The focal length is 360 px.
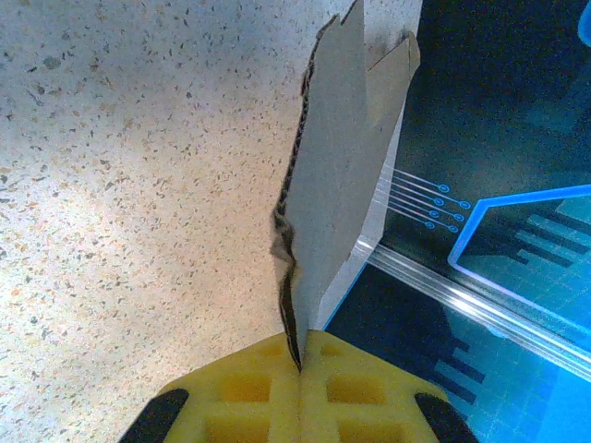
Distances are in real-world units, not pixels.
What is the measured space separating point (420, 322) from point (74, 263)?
0.72m

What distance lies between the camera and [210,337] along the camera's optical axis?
1.016 ft

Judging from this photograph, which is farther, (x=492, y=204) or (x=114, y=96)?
(x=492, y=204)

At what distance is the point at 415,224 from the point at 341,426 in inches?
26.29

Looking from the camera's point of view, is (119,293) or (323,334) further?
(119,293)

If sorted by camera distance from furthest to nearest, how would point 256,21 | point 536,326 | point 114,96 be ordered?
point 536,326 > point 256,21 > point 114,96

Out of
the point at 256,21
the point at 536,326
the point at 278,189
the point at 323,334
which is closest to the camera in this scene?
the point at 323,334

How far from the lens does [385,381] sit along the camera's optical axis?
0.07m

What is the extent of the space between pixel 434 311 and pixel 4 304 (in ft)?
2.49

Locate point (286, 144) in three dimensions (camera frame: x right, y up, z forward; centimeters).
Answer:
(-0.7, 5.8, 27.2)

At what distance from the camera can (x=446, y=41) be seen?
39.0 centimetres

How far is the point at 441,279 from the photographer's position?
2.500 ft

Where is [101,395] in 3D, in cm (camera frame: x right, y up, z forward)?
(-12.0, -10.8, 22.0)

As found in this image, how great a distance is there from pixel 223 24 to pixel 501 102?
362mm

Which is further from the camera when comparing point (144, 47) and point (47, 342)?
point (47, 342)

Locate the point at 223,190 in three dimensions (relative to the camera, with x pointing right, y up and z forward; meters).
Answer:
(-0.047, 0.020, 0.232)

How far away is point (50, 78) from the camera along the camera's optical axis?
0.398 feet

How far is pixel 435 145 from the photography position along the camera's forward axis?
511mm

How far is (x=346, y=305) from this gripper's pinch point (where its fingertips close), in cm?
72.2

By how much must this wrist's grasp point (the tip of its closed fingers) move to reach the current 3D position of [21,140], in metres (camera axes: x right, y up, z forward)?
(-0.096, 0.062, 0.029)

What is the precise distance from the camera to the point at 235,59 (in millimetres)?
189

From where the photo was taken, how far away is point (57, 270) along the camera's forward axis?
15.7cm

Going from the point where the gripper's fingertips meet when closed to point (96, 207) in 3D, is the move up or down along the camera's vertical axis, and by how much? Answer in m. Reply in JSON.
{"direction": "up", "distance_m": 0.040}

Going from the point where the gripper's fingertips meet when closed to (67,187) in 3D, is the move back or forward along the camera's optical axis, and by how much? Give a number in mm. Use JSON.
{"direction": "forward", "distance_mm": 51}

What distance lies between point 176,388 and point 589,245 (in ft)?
1.96

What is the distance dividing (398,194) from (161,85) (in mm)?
544

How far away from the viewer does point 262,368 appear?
0.234 ft
